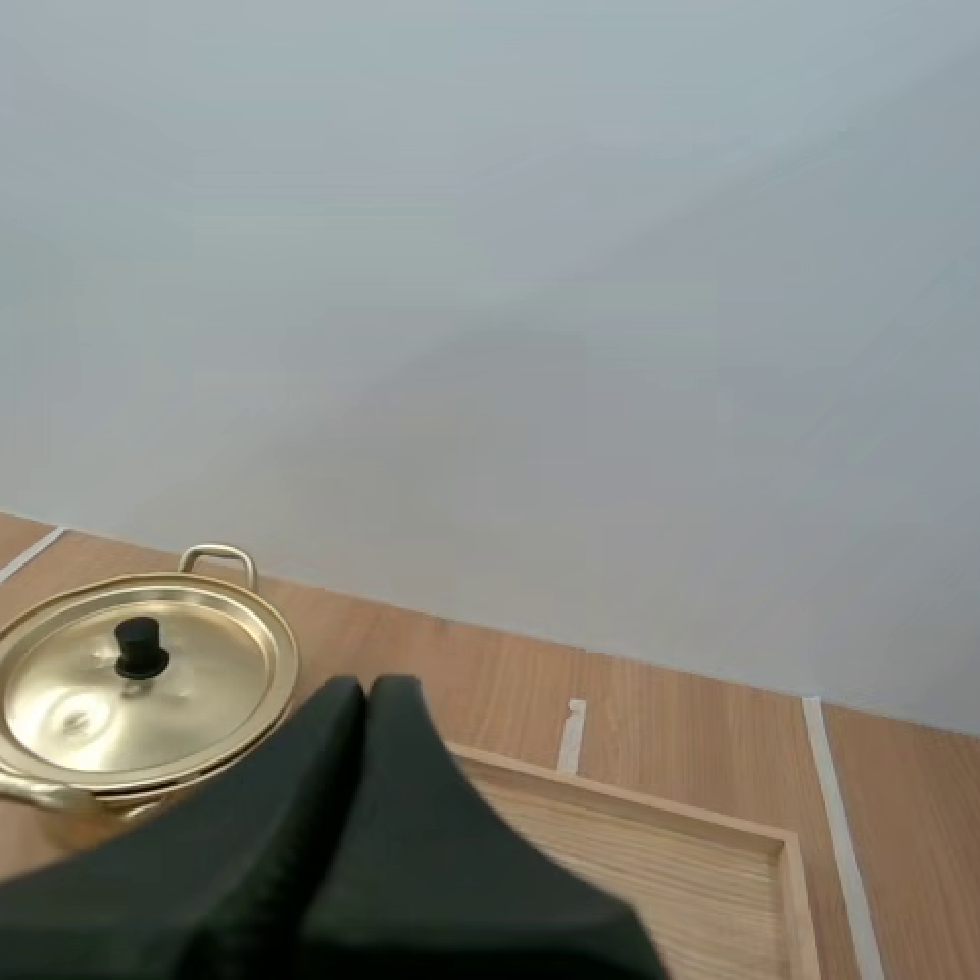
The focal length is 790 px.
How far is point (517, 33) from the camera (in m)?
0.42
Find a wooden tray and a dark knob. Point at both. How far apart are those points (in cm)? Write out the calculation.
Wooden tray: at (711, 883), depth ≈ 41.7 cm
Dark knob: at (143, 658), depth ≈ 41.5 cm
Offset across the image ≈ 32.3 cm
Depth offset = 41.7 - 41.5 = 0.2 cm
Straight-line distance = √(offset across the image² + depth offset²) = √(32.3² + 0.2²) = 32.3 cm
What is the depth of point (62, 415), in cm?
61.9
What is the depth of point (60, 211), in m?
0.54
